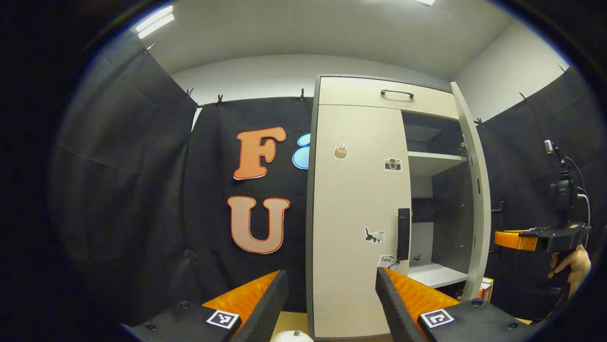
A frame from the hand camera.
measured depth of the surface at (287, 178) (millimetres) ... 928
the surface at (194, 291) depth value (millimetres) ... 655
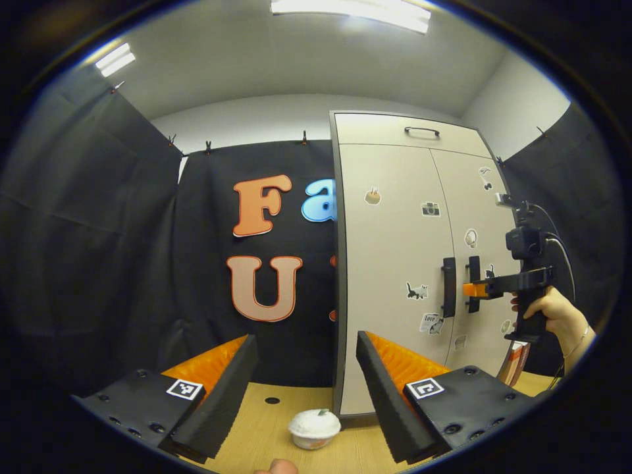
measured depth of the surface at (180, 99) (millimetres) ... 1560
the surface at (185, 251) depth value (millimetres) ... 793
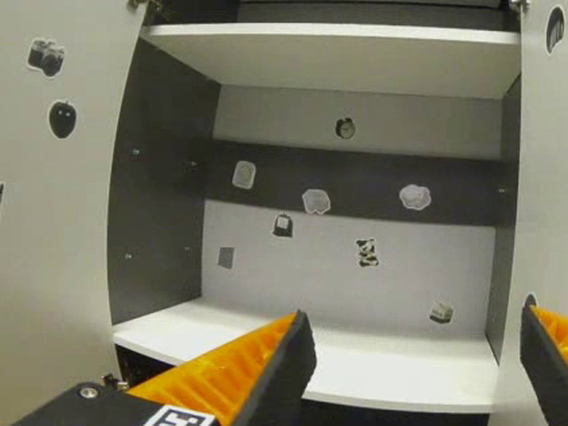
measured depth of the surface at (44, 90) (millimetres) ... 413
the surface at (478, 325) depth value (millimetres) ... 720
